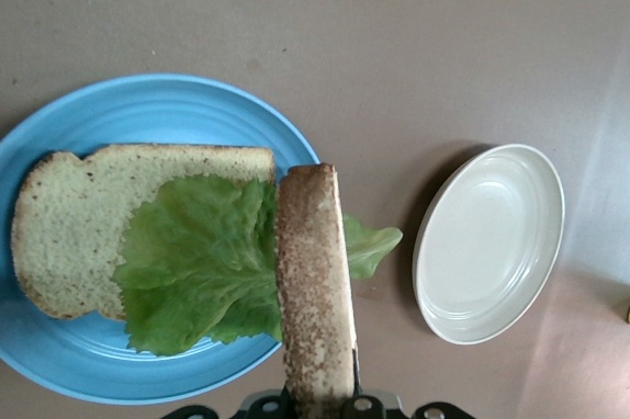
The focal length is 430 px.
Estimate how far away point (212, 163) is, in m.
0.256
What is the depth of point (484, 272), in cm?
43.9
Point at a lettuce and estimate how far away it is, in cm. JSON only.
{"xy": [195, 274], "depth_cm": 23.1}
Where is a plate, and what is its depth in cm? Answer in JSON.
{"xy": [491, 229], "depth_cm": 42.8}
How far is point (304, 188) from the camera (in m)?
0.125
